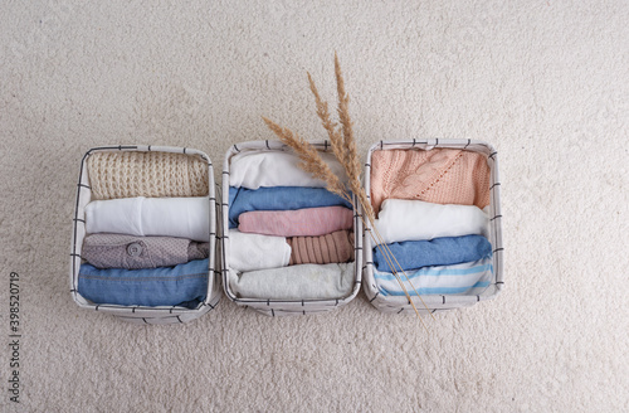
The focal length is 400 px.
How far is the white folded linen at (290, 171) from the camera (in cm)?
98.2
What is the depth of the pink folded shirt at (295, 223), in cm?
97.1
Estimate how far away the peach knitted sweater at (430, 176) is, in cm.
99.9
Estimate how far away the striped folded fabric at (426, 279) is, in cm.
97.1
